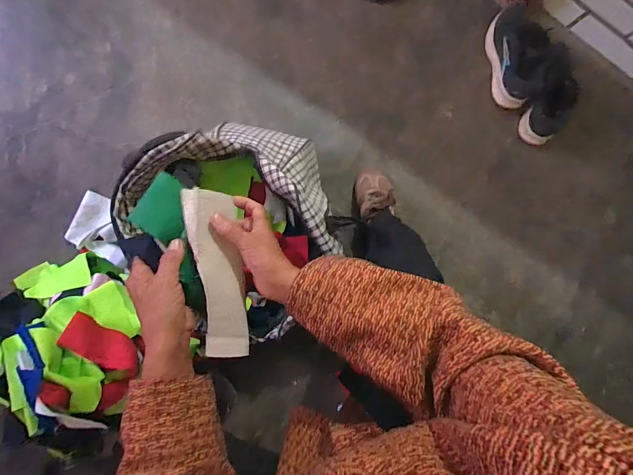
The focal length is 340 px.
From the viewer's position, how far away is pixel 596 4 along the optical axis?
85.0cm

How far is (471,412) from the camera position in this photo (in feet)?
0.965

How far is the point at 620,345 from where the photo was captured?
0.957m

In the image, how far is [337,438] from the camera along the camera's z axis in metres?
0.422

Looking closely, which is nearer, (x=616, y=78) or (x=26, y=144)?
(x=26, y=144)

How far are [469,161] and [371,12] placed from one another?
44.2 centimetres

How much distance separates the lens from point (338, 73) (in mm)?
825

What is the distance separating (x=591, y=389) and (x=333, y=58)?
3.631 feet

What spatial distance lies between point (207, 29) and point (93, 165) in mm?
420

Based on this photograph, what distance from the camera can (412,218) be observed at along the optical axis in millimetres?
885

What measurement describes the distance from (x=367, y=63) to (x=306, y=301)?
681 millimetres

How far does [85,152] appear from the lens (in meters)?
0.781

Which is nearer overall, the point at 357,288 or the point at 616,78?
the point at 357,288

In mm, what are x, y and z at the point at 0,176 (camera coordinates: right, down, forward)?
(-683, -132, 745)

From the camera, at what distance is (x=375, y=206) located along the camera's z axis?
0.799 metres

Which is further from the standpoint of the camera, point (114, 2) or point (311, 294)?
point (114, 2)

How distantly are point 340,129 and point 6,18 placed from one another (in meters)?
0.779

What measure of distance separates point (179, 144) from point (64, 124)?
37.7 centimetres

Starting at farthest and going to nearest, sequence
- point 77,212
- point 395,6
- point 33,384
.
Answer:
point 395,6 → point 77,212 → point 33,384

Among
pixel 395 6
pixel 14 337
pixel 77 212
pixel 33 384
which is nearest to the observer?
pixel 33 384

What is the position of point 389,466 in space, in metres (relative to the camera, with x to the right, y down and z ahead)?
(0.057, 0.179, 0.269)

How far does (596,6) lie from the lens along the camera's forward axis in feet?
2.803

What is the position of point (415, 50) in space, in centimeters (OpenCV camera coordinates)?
(25.1, -47.6, 87.7)
